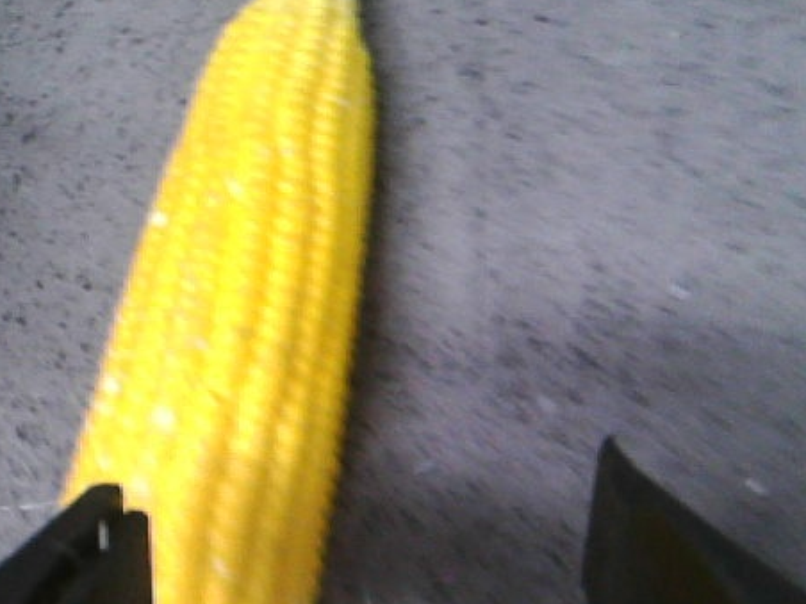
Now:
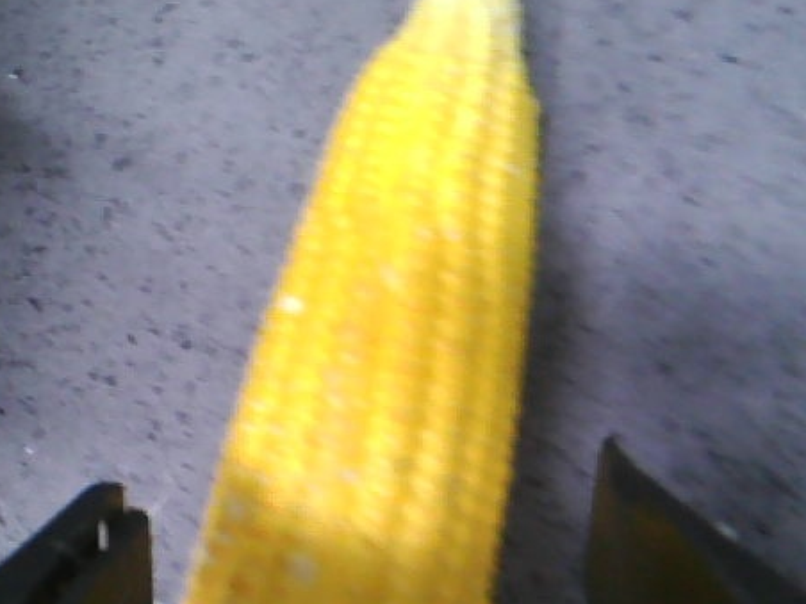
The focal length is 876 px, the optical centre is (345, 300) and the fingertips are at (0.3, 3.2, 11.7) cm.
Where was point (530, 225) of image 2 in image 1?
[360, 148]
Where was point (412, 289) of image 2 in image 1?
[253, 195]
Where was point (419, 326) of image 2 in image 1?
[260, 224]
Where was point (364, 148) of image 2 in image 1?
[217, 90]
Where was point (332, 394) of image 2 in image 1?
[186, 282]
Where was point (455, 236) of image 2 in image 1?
[290, 153]
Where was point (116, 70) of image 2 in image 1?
[23, 59]
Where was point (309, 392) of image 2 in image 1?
[168, 284]
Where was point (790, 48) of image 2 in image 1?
[592, 7]
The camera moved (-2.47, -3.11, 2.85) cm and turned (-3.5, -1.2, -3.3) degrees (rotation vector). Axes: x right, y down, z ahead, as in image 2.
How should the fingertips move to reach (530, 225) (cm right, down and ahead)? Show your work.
In image 1: (360, 148)
Lens distortion: small
With the camera's turn undone = (360, 148) rotated by (3.5, 1.2, 3.3) degrees = (389, 94)
Shift in x = 389 - 530 = -141 px
Pixels from centre = 389 - 345 = 44 px
Depth = (focal length × move right - pixels from centre × move ahead) / shift = (876 × (-2.47) - 44 × 2.85) / (-141) = (-2163.72 - 125.4) / (-141) = -2289.12 / (-141) = 16.2 cm
Right of the camera = (x - centre x) × depth / focal length = (530 - 345) × 16.2 / 876 = 3.4 cm
Down from the camera = (y - centre y) × depth / focal length = (225 - 300) × 16.2 / 876 = -1.4 cm
Offset = (right, down, depth) - fingertips = (3.4, -1.4, 16.2) - (0.3, 3.2, 11.7) = (3.1, -4.6, 4.5) cm
If I closed now, would that point be between the fingertips? no
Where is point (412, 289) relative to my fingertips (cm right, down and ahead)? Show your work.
In image 1: (253, 195)
Lens distortion: small
With the camera's turn undone = (253, 195) rotated by (3.5, 1.2, 3.3) degrees = (279, 136)
Shift in y = 136 - 289 = -153 px
Pixels from centre = 136 - 300 = -164 px
Depth = (focal length × move down - pixels from centre × move ahead) / shift = (876 × (-3.11) - (-164) × 2.85) / (-153) = (-2724.36 - (-467.4)) / (-153) = -2256.96 / (-153) = 14.8 cm
Right of the camera = (x - centre x) × depth / focal length = (412 - 345) × 14.8 / 876 = 1.1 cm
Down from the camera = (y - centre y) × depth / focal length = (289 - 300) × 14.8 / 876 = -0.2 cm
Offset = (right, down, depth) - fingertips = (1.1, -0.2, 14.8) - (0.3, 3.2, 11.7) = (0.8, -3.4, 3.1) cm
If I closed now, would that point be between the fingertips? no
